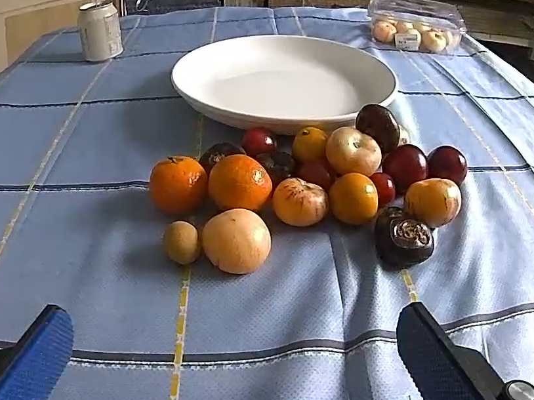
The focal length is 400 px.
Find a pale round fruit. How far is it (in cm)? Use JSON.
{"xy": [235, 239], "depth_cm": 25.8}
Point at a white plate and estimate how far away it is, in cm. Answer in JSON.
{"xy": [275, 82], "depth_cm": 47.9}
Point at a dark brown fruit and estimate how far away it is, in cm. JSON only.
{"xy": [374, 121], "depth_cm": 31.5}
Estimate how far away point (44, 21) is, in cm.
134.0
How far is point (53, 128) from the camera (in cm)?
43.0
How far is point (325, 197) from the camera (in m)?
0.291
